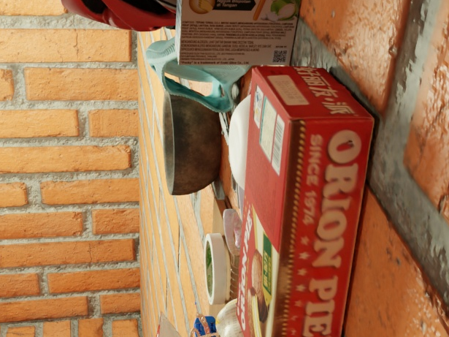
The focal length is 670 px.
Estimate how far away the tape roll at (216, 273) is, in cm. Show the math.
Edge pixels: (215, 232), (218, 304)
Actual span across the line of sight ~ 9.4 cm
Apparent span = sqrt((218 - 215)**2 + (304 - 232)**2) = 72 px
Depth = focal length * actual span / apparent span = 670 * 9.4 / 72 = 87.5 cm
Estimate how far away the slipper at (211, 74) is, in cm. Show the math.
Edge pixels: (145, 54), (234, 85)
Actual span across the line of sight ~ 11.4 cm
Apparent span = sqrt((234 - 145)**2 + (85 - 54)**2) = 94 px
Depth = focal length * actual span / apparent span = 670 * 11.4 / 94 = 81.3 cm
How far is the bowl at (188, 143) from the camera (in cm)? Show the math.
Edge pixels: (185, 97), (185, 195)
Actual span across the line of sight ~ 14.7 cm
Apparent span = 195 - 97 = 98 px
Depth = focal length * actual span / apparent span = 670 * 14.7 / 98 = 100.5 cm
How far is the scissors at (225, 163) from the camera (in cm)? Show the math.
Edge pixels: (219, 114), (234, 208)
Actual span across the line of sight ~ 12.3 cm
Apparent span = sqrt((234 - 219)**2 + (208 - 114)**2) = 95 px
Depth = focal length * actual span / apparent span = 670 * 12.3 / 95 = 86.7 cm
